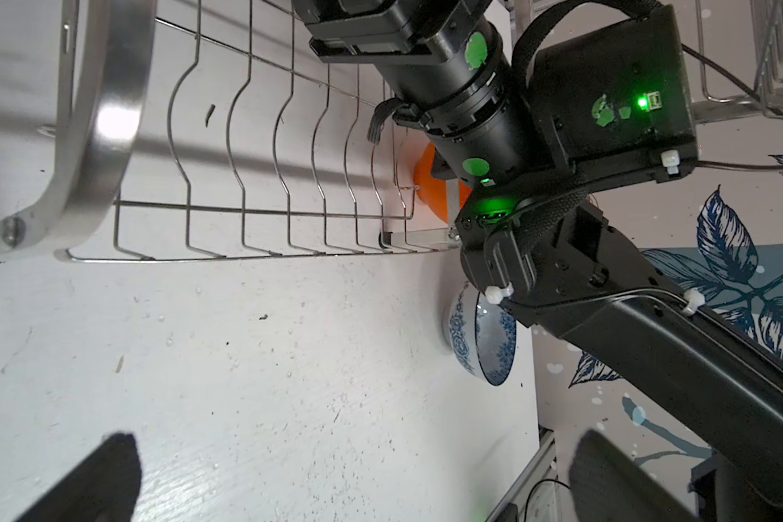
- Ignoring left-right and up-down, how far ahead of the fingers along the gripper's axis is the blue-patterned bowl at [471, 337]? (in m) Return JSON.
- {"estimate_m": 0.284}
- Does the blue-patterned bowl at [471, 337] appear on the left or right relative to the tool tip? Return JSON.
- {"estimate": "right"}
